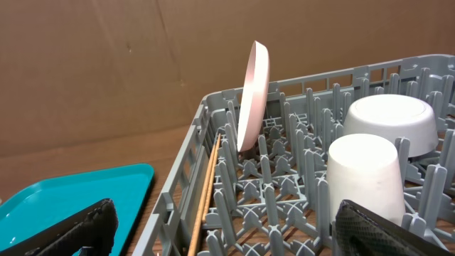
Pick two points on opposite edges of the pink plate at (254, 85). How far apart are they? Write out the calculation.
Real size ~ 15.4 cm
Edge pixels: (247, 150), (261, 44)
Size in pixels = sqrt((261 - 247)**2 + (150 - 44)**2) = 107 px
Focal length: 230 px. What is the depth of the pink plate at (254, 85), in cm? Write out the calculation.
Distance from the camera = focal length * real size / size in pixels = 230 * 15.4 / 107 = 33.1 cm
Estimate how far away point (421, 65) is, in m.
0.446
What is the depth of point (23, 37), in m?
0.563
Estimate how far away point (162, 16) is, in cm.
52.7
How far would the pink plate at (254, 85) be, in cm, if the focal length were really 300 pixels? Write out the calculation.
Distance from the camera = focal length * real size / size in pixels = 300 * 15.4 / 107 = 43.2 cm
